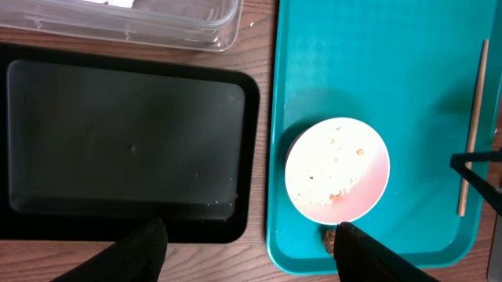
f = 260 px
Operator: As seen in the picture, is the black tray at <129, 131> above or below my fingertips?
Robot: The black tray at <129, 131> appears above the fingertips in the picture.
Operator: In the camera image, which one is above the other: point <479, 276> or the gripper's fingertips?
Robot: The gripper's fingertips appear above point <479, 276> in the camera image.
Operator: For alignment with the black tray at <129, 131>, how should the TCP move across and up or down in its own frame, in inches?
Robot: The alignment correction needed for the black tray at <129, 131> in the gripper frame is 5.3 in to the left and 1.7 in down.
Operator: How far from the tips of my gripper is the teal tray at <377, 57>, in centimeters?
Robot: 30.2 cm in a straight line.
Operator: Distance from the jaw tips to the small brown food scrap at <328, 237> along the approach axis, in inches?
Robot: 6.5 in more.
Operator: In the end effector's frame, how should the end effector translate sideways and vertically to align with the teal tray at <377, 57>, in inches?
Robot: To line the gripper up with the teal tray at <377, 57> in its own frame, it should move 6.1 in to the right and 1.1 in up.
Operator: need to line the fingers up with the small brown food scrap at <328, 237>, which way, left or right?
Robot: Going by the photo, right.
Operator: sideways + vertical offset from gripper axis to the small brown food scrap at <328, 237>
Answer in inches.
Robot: Move 3.8 in to the right and 7.0 in down.
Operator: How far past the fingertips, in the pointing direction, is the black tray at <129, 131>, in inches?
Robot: 7.4 in more.
